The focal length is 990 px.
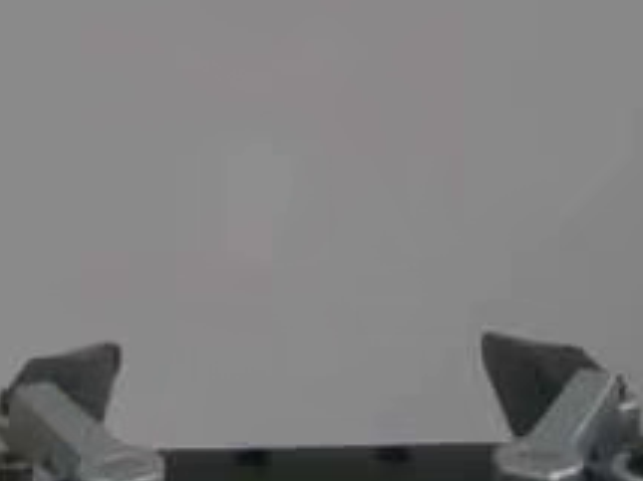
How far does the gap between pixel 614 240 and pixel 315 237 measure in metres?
0.127

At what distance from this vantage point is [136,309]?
1.393 feet

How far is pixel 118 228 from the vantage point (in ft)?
1.367

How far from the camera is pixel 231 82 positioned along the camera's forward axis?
40.4 cm

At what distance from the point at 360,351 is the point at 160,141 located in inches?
4.89

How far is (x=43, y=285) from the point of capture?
0.422 metres

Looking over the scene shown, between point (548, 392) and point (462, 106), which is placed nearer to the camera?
point (548, 392)

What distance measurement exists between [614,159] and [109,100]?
21.3 centimetres

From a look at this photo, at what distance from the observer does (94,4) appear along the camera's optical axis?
1.295 ft

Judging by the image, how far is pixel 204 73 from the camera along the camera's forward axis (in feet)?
1.322

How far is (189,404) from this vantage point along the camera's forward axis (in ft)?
1.431

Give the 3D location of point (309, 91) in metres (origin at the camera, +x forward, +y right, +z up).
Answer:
(0.406, -0.005, 0.062)

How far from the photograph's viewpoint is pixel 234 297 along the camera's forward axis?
0.425 meters

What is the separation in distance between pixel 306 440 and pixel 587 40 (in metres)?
0.209

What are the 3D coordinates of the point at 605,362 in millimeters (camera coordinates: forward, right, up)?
(439, 122, -52)

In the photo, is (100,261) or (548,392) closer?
(548,392)

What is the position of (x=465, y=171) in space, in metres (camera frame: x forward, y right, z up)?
(0.416, 0.060, 0.029)

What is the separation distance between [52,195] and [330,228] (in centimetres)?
11.9

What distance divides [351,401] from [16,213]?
165 millimetres

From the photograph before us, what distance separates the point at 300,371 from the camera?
434 millimetres
